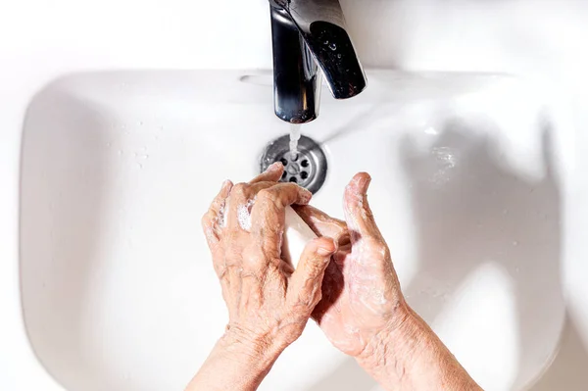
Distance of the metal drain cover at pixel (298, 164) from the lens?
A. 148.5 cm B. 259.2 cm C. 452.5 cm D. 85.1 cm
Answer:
D
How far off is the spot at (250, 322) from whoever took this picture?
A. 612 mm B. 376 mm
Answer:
A
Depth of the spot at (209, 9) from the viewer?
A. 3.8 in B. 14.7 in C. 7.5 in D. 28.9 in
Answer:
D
